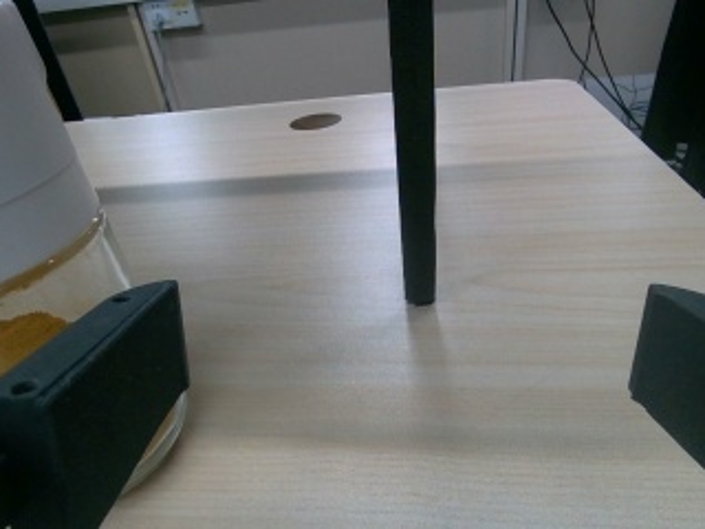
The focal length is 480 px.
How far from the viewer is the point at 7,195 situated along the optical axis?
94 mm

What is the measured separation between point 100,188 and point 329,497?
28.1 centimetres

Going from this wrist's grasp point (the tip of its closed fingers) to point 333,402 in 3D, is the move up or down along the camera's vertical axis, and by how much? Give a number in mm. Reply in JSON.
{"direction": "down", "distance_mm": 35}

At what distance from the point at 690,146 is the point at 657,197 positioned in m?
1.155

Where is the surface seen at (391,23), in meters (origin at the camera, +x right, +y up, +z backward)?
(0.010, 0.061, -0.121)

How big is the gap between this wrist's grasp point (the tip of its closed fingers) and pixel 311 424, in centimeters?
5.4

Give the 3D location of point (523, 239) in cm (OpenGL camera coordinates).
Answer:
(7.5, 1.1, -21.0)

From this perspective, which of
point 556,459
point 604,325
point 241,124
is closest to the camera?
point 556,459

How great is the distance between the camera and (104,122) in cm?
47.5

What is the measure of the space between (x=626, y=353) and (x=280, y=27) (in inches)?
63.75

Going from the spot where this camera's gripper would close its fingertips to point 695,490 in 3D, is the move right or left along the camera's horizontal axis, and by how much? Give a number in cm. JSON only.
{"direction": "right", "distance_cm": 7.0}

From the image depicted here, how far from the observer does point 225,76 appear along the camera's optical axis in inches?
64.34

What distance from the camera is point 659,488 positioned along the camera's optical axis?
0.367ft

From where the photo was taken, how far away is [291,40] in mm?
1546

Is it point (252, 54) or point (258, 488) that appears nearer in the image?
point (258, 488)

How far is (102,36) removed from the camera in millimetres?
1562

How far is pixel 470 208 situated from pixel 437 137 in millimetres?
107

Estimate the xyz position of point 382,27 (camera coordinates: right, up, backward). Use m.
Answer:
(0.093, 0.736, -1.481)

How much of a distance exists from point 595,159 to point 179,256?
0.760 ft

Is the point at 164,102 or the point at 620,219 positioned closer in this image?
the point at 620,219

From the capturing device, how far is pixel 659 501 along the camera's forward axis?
0.109 meters

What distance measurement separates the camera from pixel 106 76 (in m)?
1.635

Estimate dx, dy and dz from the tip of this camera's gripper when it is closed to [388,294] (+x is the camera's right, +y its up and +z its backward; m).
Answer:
(0.003, -0.005, -0.076)

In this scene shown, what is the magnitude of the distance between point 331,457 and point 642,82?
1700 millimetres

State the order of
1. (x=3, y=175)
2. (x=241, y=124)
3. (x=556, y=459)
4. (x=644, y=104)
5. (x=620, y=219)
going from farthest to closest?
(x=644, y=104) > (x=241, y=124) > (x=620, y=219) > (x=556, y=459) > (x=3, y=175)

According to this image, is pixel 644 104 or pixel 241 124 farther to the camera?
pixel 644 104

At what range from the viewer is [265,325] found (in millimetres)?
181
